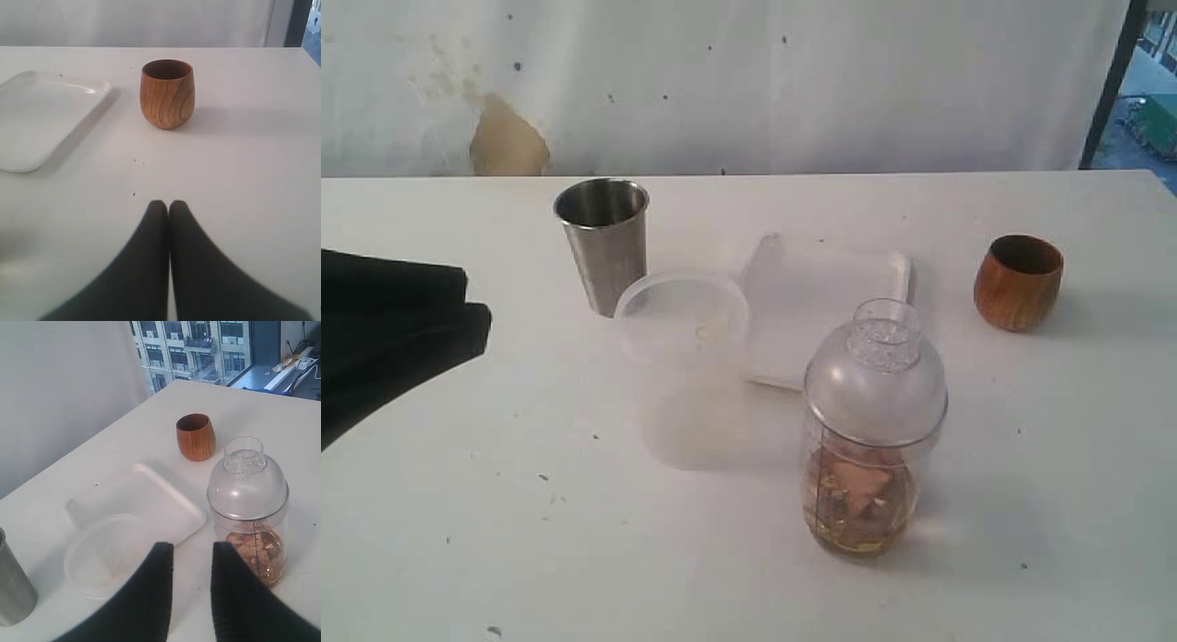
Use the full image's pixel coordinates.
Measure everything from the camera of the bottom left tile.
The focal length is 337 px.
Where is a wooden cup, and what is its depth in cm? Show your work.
Pixel: (195, 436)
Opposite edges: (190, 413), (201, 460)
Apparent span = √((201 − 190)² + (460 − 413)²) = 48 px
True span ≈ 10.1 cm
Depth = focal length × true span / apparent span = 337 × 10.1 / 48 = 70.9 cm
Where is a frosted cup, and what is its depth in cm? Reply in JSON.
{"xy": [101, 555], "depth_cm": 53.8}
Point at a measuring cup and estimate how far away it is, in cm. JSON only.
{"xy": [249, 541], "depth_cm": 35.8}
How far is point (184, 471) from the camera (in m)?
0.662
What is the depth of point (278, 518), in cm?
34.1
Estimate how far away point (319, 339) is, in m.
2.152
